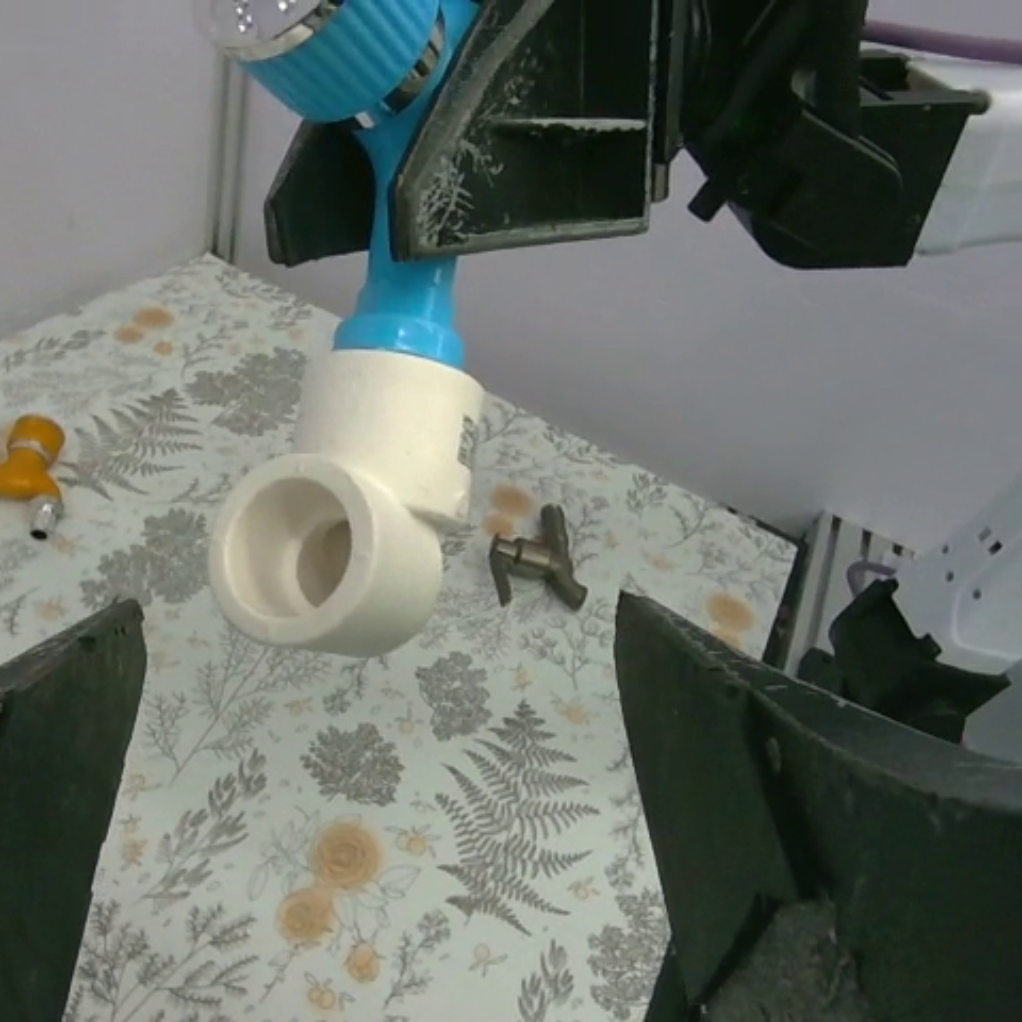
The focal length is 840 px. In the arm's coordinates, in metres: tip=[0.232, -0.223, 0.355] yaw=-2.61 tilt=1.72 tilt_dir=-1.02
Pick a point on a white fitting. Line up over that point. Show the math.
White fitting: pixel (326, 552)
Going straight down, the gripper lands at: (378, 623)
Gap right in the image ≈ -0.011 m
Gap up in the image ≈ 0.015 m
Image right, in the arm's axes = (cos(yaw), sin(yaw)) = (cos(-2.61), sin(-2.61)) = (-0.862, -0.507)
Image up, in the arm's axes = (-sin(yaw), cos(yaw)) = (0.507, -0.862)
Move = gap right × image right + gap up × image up = -0.011 × (-0.862, -0.507) + 0.015 × (0.507, -0.862) = (0.017, -0.007) m
New position = tip + move = (0.232, -0.223) + (0.017, -0.007) = (0.249, -0.230) m
Length of the move = √(0.017² + (-0.007)²) = 0.018 m
Already lined up (within 0.02 m)? 0.018 < 0.02, so yes
